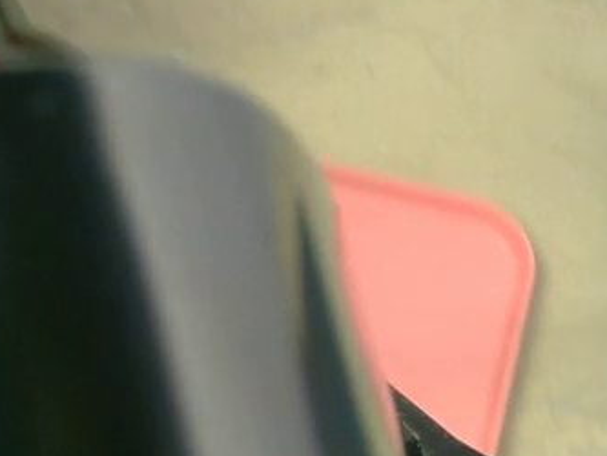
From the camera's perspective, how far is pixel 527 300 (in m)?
0.381

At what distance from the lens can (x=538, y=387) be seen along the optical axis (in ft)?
1.195

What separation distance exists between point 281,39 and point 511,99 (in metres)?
0.133

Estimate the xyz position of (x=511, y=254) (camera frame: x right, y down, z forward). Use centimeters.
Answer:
(10.1, 1.4, 39.8)

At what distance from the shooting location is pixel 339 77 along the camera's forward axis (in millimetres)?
456

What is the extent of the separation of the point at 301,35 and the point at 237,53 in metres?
0.038

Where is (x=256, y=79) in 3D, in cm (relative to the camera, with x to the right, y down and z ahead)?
(-2.8, -8.3, 45.5)

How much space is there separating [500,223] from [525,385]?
3.27 inches

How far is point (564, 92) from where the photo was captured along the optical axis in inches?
17.67

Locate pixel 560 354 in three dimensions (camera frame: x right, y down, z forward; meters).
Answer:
(0.118, 0.059, 0.373)

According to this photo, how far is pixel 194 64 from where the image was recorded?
1.520ft

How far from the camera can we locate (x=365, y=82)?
1.489ft

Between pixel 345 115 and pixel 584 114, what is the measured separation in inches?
4.99

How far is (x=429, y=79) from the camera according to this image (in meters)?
0.455

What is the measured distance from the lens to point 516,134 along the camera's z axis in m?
0.435

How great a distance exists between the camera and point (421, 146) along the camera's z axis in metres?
0.432

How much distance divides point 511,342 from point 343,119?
0.151 metres
